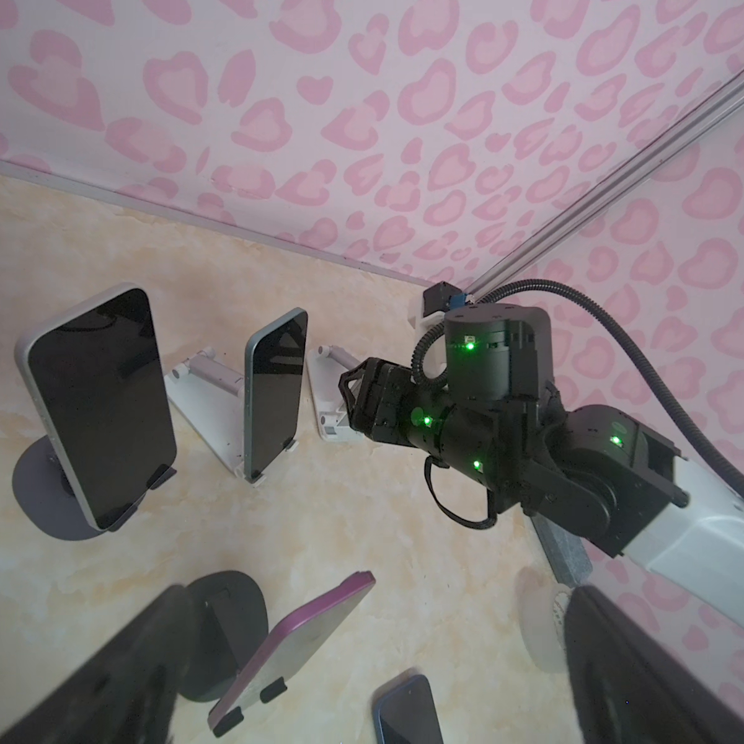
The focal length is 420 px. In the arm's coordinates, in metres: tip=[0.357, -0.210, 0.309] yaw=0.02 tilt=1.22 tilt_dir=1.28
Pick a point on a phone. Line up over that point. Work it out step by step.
Phone: pixel (89, 360)
Where the gripper would land: (98, 669)
Gap right in the picture ≈ -0.076 m
Gap up in the picture ≈ 0.118 m
Picture right, in the arm's axes = (cos(yaw), sin(yaw)) = (cos(0.02), sin(0.02)) = (1.000, 0.020)
Picture up, in the arm's axes = (-sin(yaw), cos(yaw)) = (-0.020, 1.000)
Move = gap right × picture right + gap up × picture up = -0.076 × (1.000, 0.020) + 0.118 × (-0.020, 1.000) = (-0.078, 0.116) m
Target = tip + move = (0.357, -0.210) + (-0.078, 0.116) = (0.279, -0.094) m
Distance to move = √((-0.078)² + 0.116²) = 0.140 m
Lined up already (within 0.02 m)? 0.140 ≥ 0.02, so no
